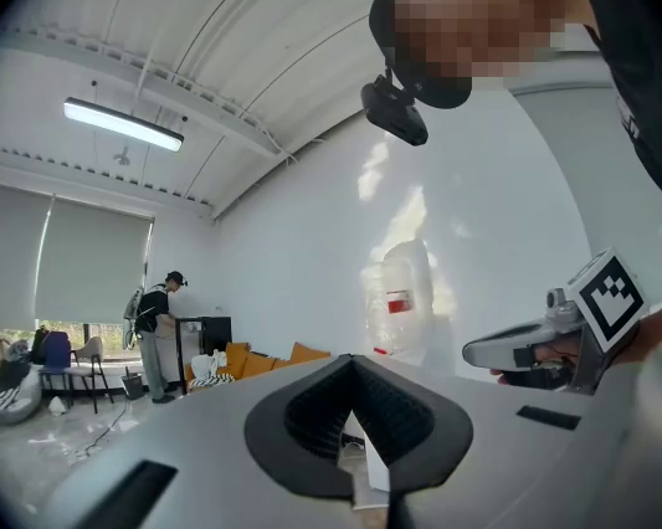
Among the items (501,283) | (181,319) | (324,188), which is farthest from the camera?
(181,319)

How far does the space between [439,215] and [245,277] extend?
2.177 meters

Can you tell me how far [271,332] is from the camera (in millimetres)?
1828

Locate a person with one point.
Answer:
(152, 323)

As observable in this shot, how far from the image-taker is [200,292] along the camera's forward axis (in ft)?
8.679

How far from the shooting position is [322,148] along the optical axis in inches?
67.03

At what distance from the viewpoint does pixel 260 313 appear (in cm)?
197.7

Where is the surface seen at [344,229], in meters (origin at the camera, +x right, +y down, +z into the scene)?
(0.102, -0.271, 1.411)

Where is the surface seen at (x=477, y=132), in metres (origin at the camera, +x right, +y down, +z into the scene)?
(0.924, -0.871, 0.854)

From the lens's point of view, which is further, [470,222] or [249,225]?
[249,225]

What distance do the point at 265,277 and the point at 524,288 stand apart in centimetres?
213.5

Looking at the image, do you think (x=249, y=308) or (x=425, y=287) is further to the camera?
(x=249, y=308)

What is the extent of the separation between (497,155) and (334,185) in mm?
1213

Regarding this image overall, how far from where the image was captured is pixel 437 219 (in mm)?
995

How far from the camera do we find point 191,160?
1.901 meters

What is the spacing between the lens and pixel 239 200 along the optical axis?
2.709 metres

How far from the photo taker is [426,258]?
3.320 ft

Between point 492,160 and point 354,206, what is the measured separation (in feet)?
3.219
